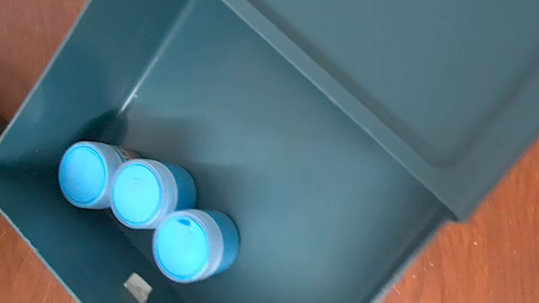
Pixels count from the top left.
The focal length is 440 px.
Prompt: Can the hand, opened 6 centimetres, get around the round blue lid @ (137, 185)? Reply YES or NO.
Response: YES

